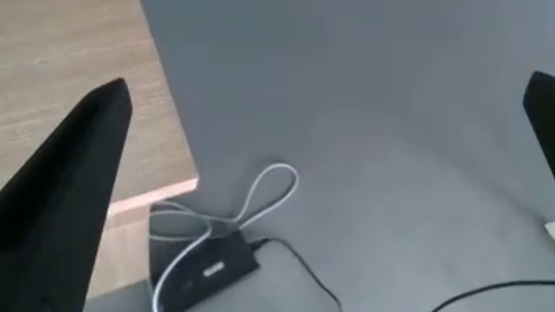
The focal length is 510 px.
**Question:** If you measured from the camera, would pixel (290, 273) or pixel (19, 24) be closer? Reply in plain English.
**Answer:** Measured from the camera, the closer of pixel (290, 273) and pixel (19, 24) is pixel (19, 24).

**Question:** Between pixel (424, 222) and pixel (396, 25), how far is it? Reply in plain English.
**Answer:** The real-world distance between pixel (396, 25) and pixel (424, 222) is approximately 0.55 m.

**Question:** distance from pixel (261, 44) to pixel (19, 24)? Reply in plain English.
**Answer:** Pixel (261, 44) and pixel (19, 24) are 0.92 m apart.

